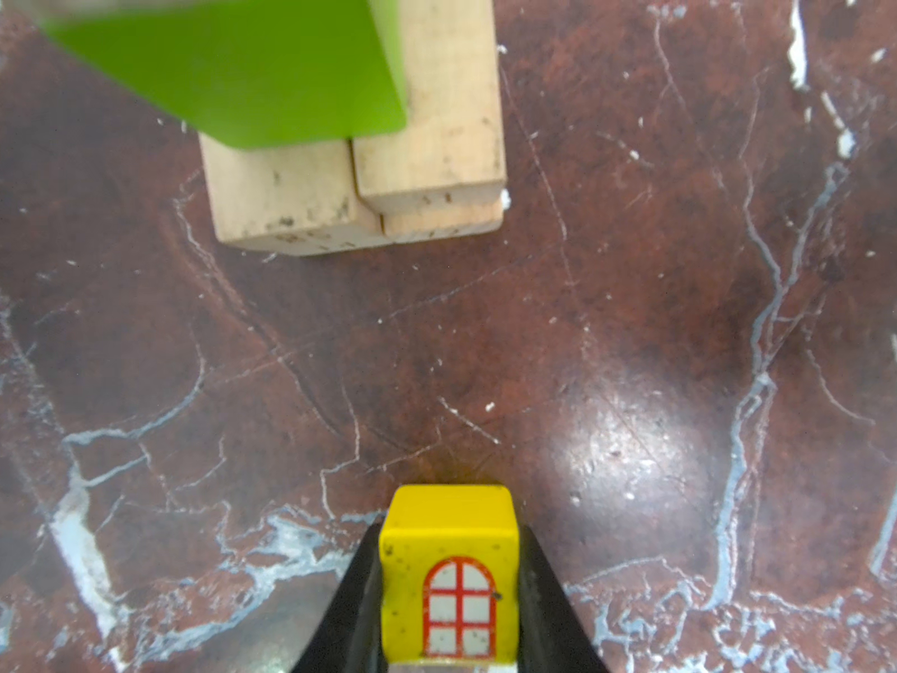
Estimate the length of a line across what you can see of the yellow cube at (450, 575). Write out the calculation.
Real size ≈ 2.8 cm
Edge pixels: (383, 575), (517, 575)
Size in the image = 517 - 383 = 134 px
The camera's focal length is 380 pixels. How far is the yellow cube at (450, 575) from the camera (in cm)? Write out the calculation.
Depth = focal length × real size / size in the image = 380 × 2.8 / 134 = 7.9 cm
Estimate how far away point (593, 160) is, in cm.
8.9
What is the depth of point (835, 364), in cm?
9.2
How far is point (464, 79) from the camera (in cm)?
6.0
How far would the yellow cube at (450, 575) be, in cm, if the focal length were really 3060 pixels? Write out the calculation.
Depth = focal length × real size / size in the image = 3060 × 2.8 / 134 = 63.9 cm
